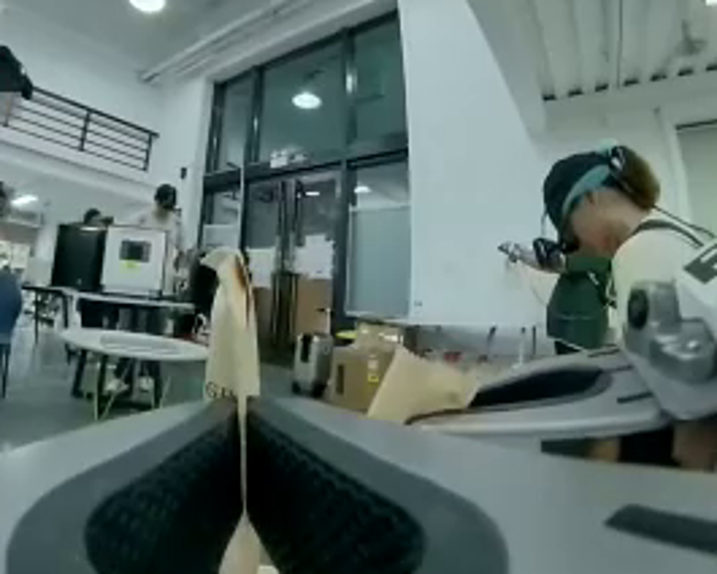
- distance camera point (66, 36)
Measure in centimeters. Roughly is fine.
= 438
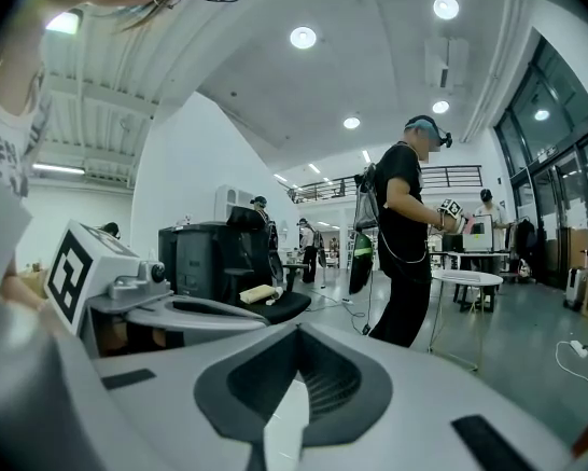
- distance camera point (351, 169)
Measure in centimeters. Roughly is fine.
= 693
